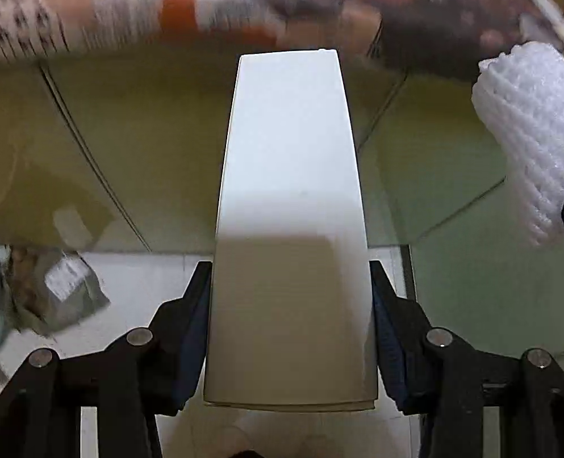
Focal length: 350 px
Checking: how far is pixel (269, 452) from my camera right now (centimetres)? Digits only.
74.8
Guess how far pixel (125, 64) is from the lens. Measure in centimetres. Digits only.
23.3
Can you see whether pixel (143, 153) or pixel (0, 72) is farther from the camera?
pixel (143, 153)
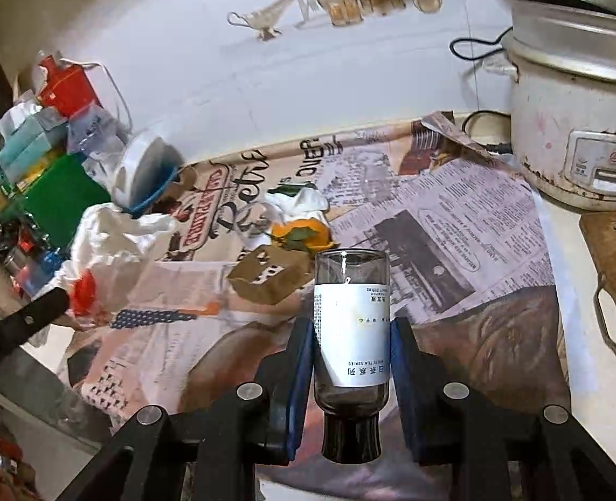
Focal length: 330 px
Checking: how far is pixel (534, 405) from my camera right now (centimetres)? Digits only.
21.4
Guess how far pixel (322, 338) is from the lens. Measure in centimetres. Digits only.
11.0
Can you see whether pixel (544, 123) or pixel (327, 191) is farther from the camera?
pixel (327, 191)
